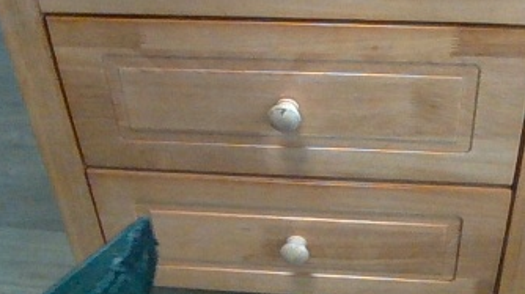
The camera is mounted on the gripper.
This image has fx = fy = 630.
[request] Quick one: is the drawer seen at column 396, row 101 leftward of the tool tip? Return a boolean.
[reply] false
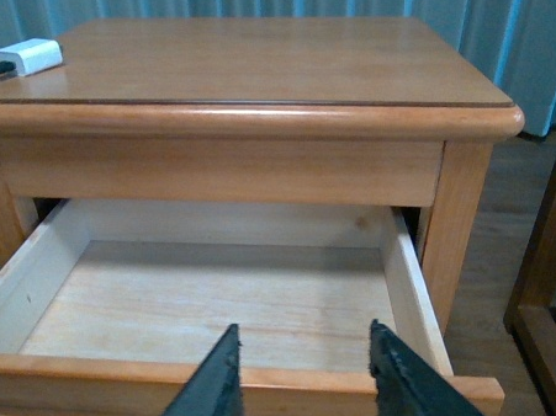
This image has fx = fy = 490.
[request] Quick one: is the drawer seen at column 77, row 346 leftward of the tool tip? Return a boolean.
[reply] true
